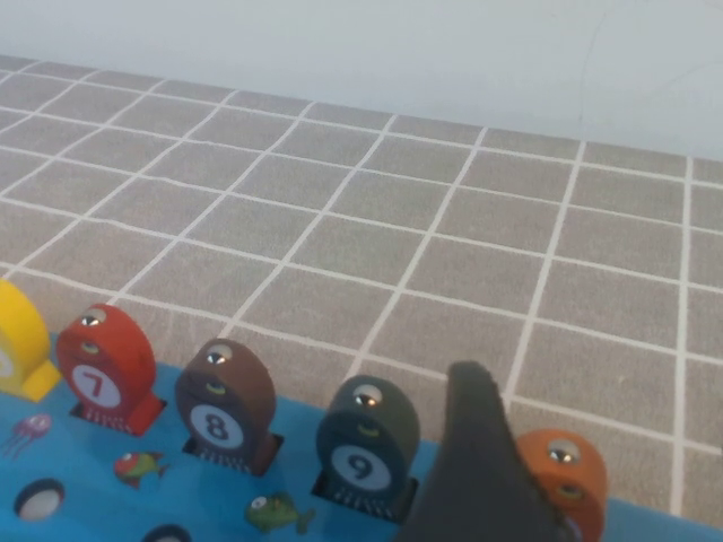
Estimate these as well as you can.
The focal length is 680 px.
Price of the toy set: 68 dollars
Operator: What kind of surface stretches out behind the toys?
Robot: It is a greyish-brown surface with a grid of pale lines, like tiles.
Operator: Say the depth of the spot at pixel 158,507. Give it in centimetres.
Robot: 17.9 centimeters
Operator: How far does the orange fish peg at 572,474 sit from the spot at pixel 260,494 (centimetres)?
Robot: 8.0 centimeters
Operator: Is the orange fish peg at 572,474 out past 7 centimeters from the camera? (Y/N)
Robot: Y
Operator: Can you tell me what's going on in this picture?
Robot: A row of colourful, rounded toy pieces, some with numbers on them, stands along a blue board decorated with sea creatures, with a dark blurry gripper finger in front.
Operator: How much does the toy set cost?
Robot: 68 dollars
